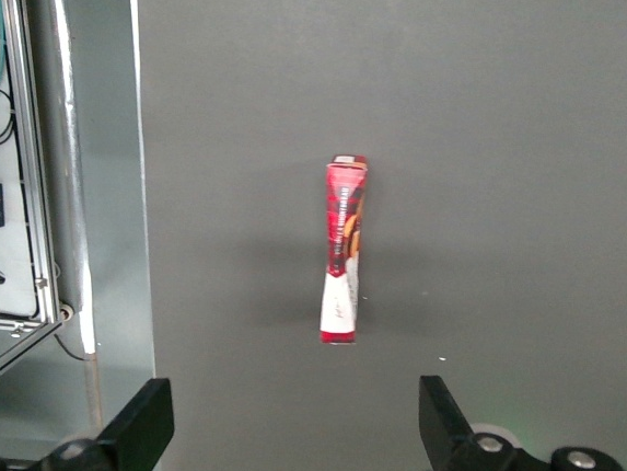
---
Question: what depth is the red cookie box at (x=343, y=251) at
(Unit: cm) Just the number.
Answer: 46.7

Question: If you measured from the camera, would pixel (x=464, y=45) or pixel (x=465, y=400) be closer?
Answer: pixel (x=464, y=45)

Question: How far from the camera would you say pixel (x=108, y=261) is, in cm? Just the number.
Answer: 150.4

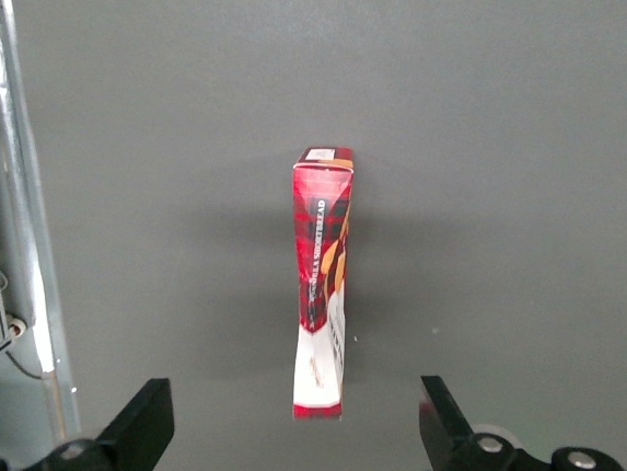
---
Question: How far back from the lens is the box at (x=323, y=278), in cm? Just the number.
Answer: 30.8

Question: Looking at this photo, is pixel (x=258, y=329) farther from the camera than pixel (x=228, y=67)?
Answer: Yep

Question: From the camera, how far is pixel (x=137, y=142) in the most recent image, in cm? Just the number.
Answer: 39.1

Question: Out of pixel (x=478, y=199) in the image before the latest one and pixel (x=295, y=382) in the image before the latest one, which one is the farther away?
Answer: pixel (x=295, y=382) in the image before the latest one

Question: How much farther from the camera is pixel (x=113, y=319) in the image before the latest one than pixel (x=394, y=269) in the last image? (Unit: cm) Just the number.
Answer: 114.3

